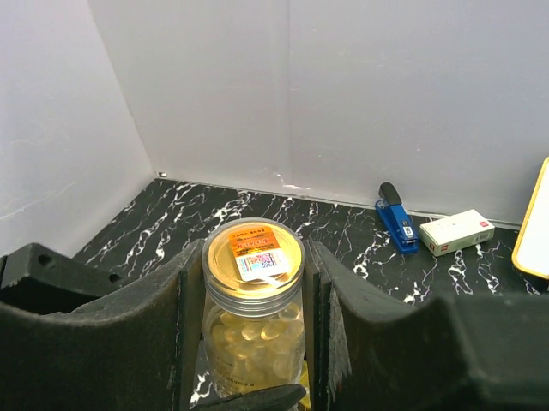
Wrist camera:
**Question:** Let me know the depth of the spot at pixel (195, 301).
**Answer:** ~0.117 m.

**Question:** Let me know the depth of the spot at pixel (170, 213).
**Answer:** ~0.768 m.

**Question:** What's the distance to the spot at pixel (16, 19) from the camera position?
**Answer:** ~0.558 m.

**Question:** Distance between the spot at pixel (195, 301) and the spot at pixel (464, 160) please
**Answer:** ~0.647 m.

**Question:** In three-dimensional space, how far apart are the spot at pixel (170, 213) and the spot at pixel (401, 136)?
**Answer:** ~0.518 m.

